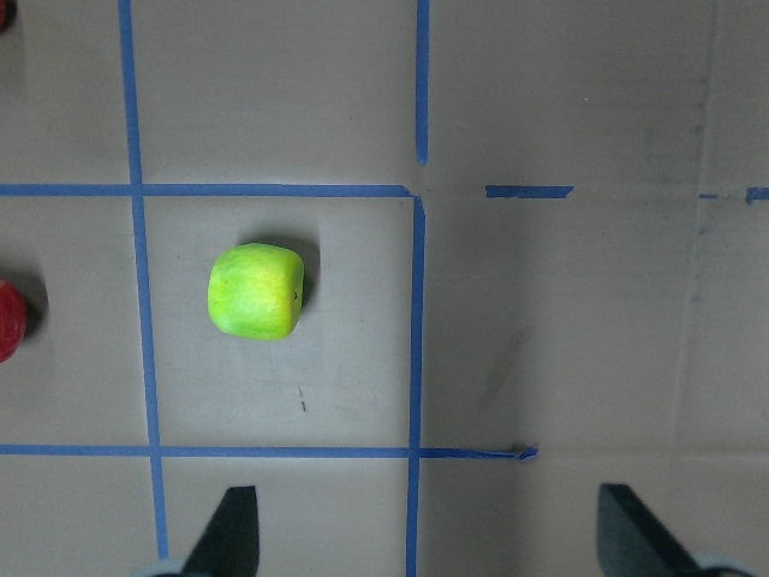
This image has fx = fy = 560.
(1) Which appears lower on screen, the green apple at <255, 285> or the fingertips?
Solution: The fingertips.
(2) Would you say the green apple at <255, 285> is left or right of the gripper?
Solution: Left.
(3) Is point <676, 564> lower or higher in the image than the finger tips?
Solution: Lower.
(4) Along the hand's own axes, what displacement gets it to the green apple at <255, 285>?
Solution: 11.2 cm left, 3.4 cm up and 26.2 cm forward.
